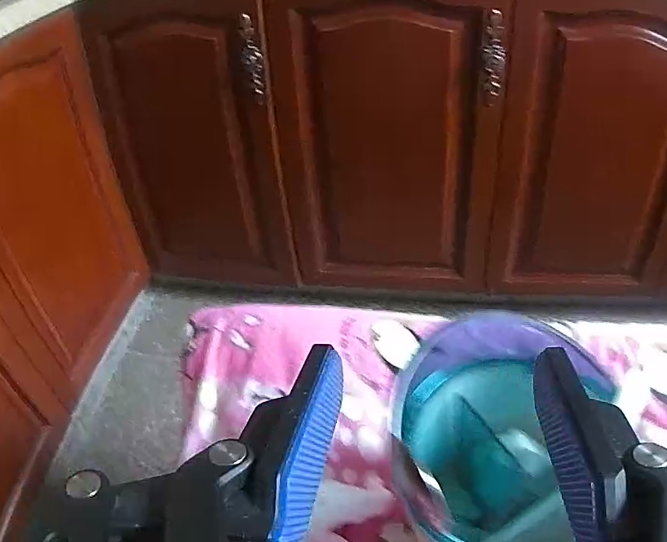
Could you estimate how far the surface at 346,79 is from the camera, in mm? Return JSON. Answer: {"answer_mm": 802}
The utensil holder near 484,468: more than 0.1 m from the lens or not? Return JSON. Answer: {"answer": true}
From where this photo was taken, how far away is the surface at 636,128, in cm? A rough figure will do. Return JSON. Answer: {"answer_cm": 74}
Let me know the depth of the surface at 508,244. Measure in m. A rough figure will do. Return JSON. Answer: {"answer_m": 0.97}
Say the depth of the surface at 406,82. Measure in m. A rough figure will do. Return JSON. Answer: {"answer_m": 0.78}
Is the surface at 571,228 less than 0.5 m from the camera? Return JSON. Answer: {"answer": false}
